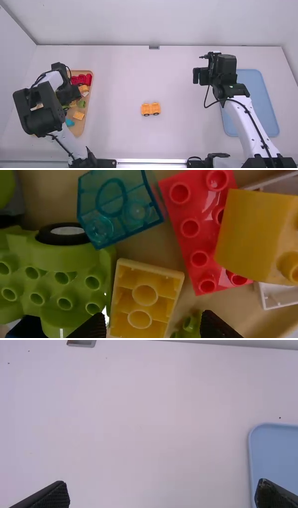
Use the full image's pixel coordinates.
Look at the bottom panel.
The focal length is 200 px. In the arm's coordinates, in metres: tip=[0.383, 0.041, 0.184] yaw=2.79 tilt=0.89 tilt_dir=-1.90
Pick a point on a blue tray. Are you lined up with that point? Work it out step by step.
Blue tray: pixel (291, 459)
Where the gripper would land if lowered straight down: (165, 504)
Gap right in the picture ≈ 0.207 m
Gap up in the picture ≈ 0.065 m
Picture right, in the arm's axes = (cos(yaw), sin(yaw)) = (cos(2.79), sin(2.79)) = (-0.939, 0.344)
Picture up, in the arm's axes = (-sin(yaw), cos(yaw)) = (-0.344, -0.939)
Move = gap right × picture right + gap up × picture up = 0.207 × (-0.939, 0.344) + 0.065 × (-0.344, -0.939) = (-0.217, 0.010) m
New position = tip + move = (0.383, 0.041) + (-0.217, 0.010) = (0.166, 0.051) m
Length of the move = √((-0.217)² + 0.010²) = 0.217 m
Lined up (within 0.02 m)? 0.217 ≥ 0.02, so no
